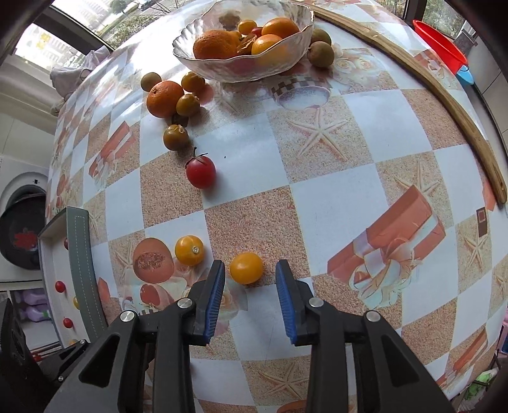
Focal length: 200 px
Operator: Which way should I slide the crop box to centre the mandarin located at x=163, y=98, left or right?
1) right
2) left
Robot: 2
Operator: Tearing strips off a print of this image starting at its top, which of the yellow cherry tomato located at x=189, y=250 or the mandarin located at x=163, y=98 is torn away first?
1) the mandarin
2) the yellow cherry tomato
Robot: 1
